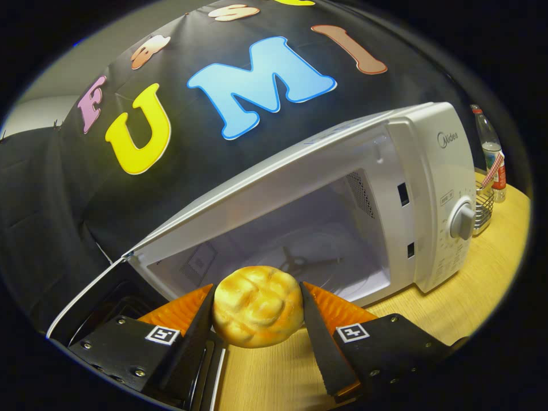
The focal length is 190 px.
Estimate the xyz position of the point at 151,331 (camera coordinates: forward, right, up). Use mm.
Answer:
(51, -54, -65)

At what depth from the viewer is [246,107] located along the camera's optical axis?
427 mm

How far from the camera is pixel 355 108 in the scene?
1.295 feet

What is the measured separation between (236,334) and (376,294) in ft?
0.599

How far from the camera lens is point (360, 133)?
111 mm

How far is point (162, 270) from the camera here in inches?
7.69

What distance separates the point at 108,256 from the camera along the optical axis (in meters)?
0.589

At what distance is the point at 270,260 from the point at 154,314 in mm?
298

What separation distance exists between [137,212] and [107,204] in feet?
0.606

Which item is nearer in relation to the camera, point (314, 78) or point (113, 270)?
point (113, 270)

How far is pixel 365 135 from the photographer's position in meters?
0.111

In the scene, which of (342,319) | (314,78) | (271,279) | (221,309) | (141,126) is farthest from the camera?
(141,126)

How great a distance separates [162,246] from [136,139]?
0.556 metres

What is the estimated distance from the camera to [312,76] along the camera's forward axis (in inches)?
14.70

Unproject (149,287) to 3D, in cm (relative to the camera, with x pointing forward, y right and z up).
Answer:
(17.0, -15.0, -11.4)

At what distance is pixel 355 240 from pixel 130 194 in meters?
0.690

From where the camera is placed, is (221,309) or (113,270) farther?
(113,270)

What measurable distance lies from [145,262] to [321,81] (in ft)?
1.864

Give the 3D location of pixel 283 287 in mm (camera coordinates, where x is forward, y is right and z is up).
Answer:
(118, 8, -65)

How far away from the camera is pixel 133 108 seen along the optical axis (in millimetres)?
430

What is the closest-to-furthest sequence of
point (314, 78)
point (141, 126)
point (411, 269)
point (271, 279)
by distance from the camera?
point (271, 279) → point (411, 269) → point (314, 78) → point (141, 126)

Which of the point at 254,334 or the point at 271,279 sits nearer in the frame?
the point at 254,334

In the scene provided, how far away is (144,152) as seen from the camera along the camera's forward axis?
0.479 metres
